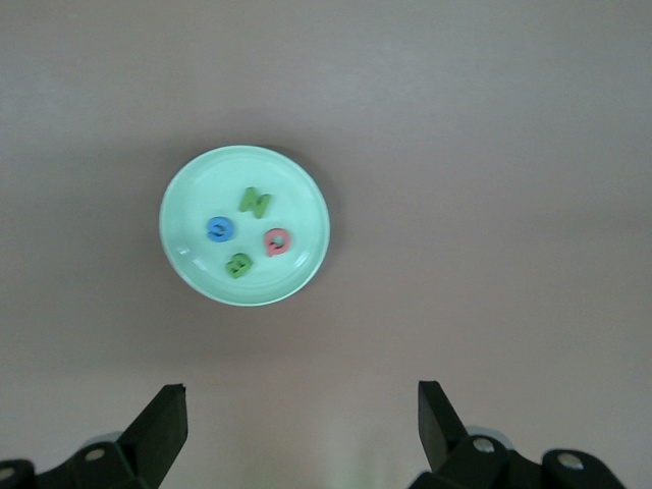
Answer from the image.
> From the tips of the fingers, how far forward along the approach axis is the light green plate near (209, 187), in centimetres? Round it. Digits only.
32
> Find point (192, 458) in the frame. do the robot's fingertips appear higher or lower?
higher
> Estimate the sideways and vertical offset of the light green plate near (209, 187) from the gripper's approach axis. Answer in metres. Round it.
left: 0.13, up: 0.09
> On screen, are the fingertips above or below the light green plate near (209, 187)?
below
